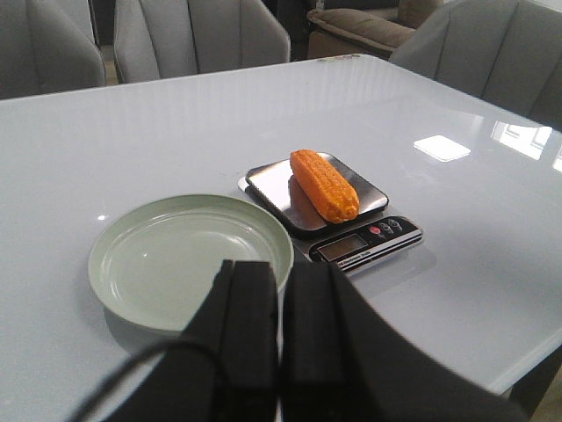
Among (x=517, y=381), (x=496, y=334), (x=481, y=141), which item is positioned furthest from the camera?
(x=481, y=141)

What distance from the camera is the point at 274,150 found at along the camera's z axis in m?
0.685

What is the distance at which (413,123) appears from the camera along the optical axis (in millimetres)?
807

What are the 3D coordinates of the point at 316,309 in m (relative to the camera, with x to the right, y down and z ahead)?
(0.008, 0.025, 0.094)

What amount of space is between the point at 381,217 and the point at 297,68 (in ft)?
2.066

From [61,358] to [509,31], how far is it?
116.2cm

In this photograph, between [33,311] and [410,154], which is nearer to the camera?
[33,311]

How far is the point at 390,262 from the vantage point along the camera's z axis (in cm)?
48.5

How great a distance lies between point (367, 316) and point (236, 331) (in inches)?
1.02

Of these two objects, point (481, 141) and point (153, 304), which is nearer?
point (153, 304)

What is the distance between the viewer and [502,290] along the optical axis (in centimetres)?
46.0

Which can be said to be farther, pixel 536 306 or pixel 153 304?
pixel 536 306

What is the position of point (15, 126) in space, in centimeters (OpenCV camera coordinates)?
(-43.1, -10.6, 70.3)

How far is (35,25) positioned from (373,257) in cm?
93.9

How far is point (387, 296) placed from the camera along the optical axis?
0.441 metres

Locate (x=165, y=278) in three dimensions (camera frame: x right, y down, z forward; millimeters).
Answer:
(-116, 86, 430)

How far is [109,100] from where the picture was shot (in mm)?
812

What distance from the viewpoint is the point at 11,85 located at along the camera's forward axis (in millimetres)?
1001

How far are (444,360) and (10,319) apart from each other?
386 millimetres

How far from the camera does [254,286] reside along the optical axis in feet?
0.328

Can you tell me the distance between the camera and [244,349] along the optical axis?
0.262 feet

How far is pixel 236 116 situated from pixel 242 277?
707 millimetres

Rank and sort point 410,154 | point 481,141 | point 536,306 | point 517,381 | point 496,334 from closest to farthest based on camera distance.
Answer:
point 517,381
point 496,334
point 536,306
point 410,154
point 481,141
